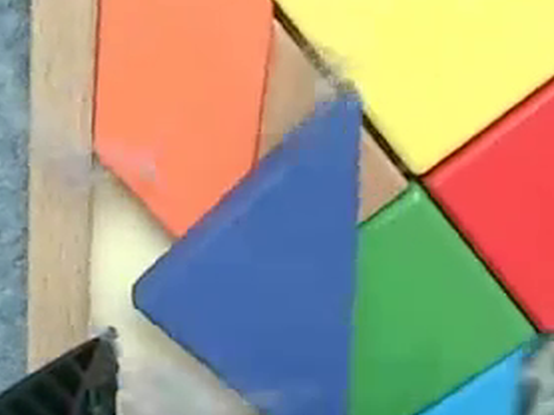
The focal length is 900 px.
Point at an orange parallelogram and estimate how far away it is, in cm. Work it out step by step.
Position in the image: (176, 52)
Edges: (99, 20), (279, 29)
Size in the image = √((279 - 99)² + (29 - 20)²) = 180 px
Real size ≈ 2.6 cm
Depth = focal length · real size / size in the image = 900 · 2.6 / 180 = 13.0 cm
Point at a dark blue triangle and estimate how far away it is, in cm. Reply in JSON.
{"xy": [268, 280], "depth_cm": 14.0}
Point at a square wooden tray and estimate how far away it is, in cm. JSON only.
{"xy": [62, 52], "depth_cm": 13.4}
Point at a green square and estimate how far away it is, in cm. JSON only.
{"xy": [427, 310], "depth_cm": 14.9}
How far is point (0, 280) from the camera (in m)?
0.156
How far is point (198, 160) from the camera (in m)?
0.140
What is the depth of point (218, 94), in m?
0.136
